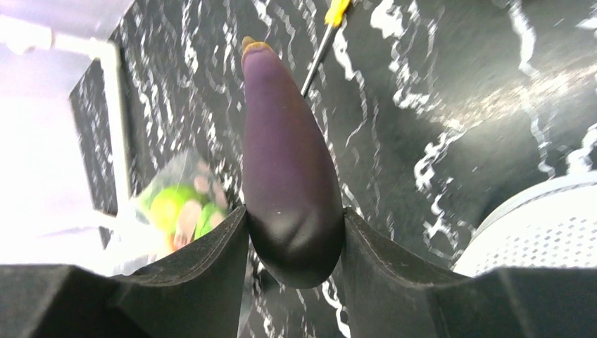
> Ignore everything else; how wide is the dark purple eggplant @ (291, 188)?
The width across the dark purple eggplant @ (291, 188) works out to 4.1 cm.
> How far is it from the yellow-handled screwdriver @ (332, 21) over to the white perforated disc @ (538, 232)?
The distance of the yellow-handled screwdriver @ (332, 21) from the white perforated disc @ (538, 232) is about 25.1 cm.
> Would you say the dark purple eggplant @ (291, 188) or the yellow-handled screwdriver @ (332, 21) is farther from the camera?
Of the dark purple eggplant @ (291, 188) and the yellow-handled screwdriver @ (332, 21), the more remote from the camera is the yellow-handled screwdriver.
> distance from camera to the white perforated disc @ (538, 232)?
The range from the camera to the white perforated disc @ (538, 232) is 17.8 cm.
